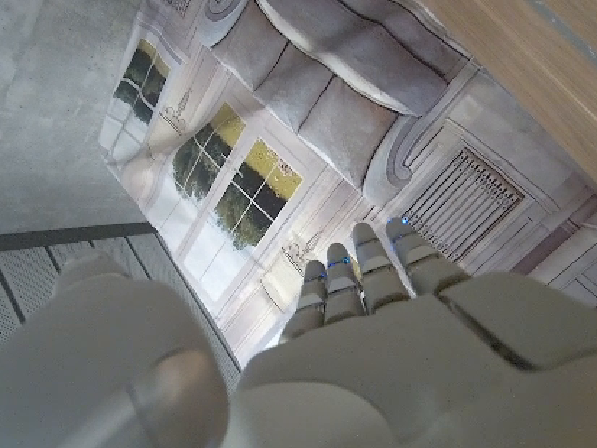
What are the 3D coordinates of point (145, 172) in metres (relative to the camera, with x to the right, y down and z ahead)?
(-0.481, -0.146, 1.000)

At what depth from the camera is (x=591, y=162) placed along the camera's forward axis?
0.533 meters

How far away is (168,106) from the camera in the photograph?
3.235 ft

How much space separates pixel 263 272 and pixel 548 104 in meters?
0.658

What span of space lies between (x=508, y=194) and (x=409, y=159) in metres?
0.190

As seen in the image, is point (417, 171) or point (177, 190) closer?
point (417, 171)

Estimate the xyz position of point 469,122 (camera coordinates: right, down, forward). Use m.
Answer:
(0.334, -0.183, 0.647)

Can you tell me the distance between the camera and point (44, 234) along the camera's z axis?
1.491 metres

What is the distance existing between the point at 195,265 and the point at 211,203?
0.181 m

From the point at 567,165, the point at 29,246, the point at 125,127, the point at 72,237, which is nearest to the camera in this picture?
the point at 567,165

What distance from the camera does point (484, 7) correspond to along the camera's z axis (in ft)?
1.560

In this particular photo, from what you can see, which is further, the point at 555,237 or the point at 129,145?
the point at 129,145

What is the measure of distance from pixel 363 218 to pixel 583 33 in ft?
1.450

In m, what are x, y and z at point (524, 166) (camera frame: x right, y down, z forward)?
(0.418, -0.096, 0.614)

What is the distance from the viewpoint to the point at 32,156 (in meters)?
1.178

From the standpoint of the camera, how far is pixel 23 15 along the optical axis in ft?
2.791

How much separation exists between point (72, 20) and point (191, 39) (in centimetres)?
36.5

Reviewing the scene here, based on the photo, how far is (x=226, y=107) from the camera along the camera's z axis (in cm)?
89.4

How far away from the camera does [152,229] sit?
2.082 metres

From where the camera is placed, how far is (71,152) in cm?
128.6

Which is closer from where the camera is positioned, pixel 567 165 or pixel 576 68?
pixel 576 68

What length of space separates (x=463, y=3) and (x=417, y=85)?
0.543 ft

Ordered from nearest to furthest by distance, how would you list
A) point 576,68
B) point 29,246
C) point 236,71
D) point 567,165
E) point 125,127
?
1. point 576,68
2. point 567,165
3. point 236,71
4. point 125,127
5. point 29,246
